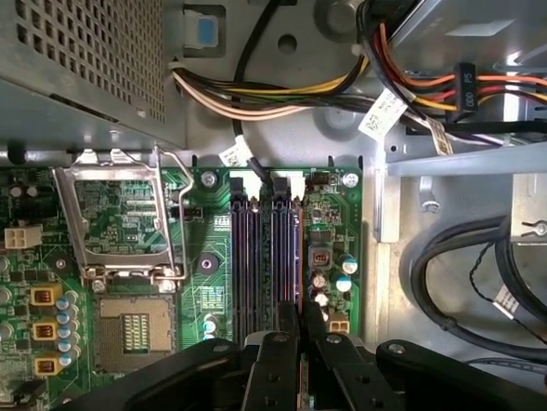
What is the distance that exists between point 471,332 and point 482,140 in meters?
0.10

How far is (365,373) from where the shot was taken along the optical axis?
0.09 m

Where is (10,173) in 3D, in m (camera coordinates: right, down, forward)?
(-0.133, -0.016, 0.184)

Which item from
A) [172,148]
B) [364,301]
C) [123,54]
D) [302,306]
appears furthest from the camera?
[364,301]

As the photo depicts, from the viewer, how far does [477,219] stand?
20.5 centimetres

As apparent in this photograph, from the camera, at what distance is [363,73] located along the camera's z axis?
179 mm

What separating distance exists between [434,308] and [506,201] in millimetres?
72

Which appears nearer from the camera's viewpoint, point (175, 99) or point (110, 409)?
point (110, 409)

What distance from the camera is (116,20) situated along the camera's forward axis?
105mm

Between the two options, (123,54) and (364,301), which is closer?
(123,54)

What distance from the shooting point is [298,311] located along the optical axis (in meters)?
0.16

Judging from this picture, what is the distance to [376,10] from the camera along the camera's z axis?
0.431 feet

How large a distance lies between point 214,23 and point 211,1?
0.01 m

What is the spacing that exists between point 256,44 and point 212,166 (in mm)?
69

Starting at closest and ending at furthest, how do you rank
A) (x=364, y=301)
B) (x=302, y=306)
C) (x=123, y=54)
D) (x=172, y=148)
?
(x=123, y=54)
(x=302, y=306)
(x=172, y=148)
(x=364, y=301)

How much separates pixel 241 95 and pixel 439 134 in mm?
92

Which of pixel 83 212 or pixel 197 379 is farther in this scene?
pixel 83 212

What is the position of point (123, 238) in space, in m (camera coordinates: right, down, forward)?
(-0.077, 0.017, 0.187)

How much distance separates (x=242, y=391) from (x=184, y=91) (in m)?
0.14

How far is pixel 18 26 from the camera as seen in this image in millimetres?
61

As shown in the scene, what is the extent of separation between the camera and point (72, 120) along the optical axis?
9.6cm

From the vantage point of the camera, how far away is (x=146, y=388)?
0.09 metres

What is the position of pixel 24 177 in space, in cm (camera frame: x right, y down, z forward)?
(-12.6, -1.4, 18.4)
